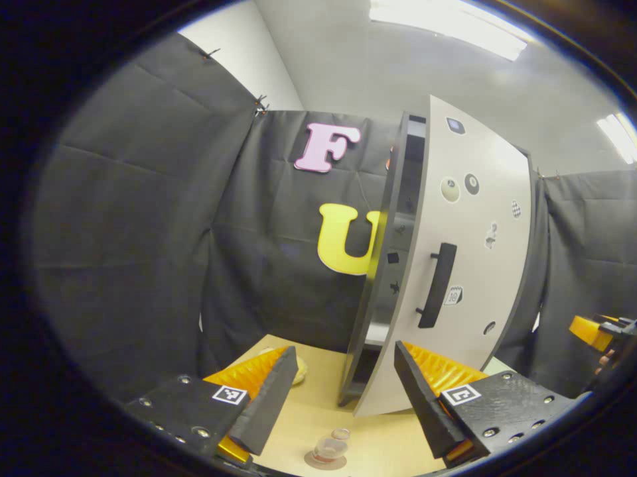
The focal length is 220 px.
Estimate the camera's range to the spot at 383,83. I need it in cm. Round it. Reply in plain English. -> The depth is 163 centimetres.
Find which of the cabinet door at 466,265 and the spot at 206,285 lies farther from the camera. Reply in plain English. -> It would be the spot at 206,285.
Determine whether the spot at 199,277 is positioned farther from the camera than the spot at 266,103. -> no
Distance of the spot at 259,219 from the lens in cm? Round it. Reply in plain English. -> About 95 centimetres from the camera.
